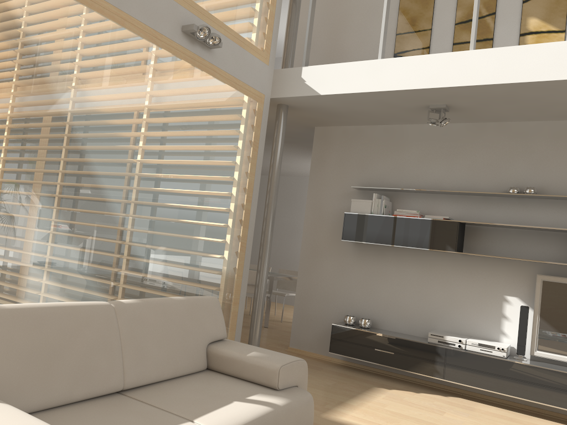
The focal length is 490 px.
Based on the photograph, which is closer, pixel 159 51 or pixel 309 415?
pixel 309 415

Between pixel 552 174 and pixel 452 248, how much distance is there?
1.15m

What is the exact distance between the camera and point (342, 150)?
575cm

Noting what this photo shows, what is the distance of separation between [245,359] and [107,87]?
202cm

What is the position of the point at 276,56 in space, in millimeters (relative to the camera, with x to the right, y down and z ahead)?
(-155, -3507, 11009)

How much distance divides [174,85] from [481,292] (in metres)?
3.44

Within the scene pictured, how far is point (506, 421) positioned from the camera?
13.4 feet

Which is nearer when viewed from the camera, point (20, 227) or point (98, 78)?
point (20, 227)

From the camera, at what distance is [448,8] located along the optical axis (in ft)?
17.4

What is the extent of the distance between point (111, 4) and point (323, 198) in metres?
3.23

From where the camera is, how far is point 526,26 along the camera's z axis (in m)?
4.86

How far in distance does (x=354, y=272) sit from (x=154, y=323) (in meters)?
3.20

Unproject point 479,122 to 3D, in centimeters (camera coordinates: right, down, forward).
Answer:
(199, -91, 499)

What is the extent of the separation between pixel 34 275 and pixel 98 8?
176 cm

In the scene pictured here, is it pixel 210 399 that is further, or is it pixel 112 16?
pixel 112 16

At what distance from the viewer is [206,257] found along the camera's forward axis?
171 inches

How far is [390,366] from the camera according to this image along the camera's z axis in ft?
16.0

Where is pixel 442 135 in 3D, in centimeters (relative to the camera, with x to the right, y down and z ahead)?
(168, -81, 517)

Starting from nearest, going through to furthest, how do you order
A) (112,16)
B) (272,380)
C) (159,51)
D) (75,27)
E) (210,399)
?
(210,399) < (272,380) < (75,27) < (112,16) < (159,51)

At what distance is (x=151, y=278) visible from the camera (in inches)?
149

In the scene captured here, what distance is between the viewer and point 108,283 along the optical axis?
3440 mm

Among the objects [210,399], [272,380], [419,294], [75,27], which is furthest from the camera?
[419,294]

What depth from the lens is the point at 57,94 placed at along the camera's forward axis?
119 inches
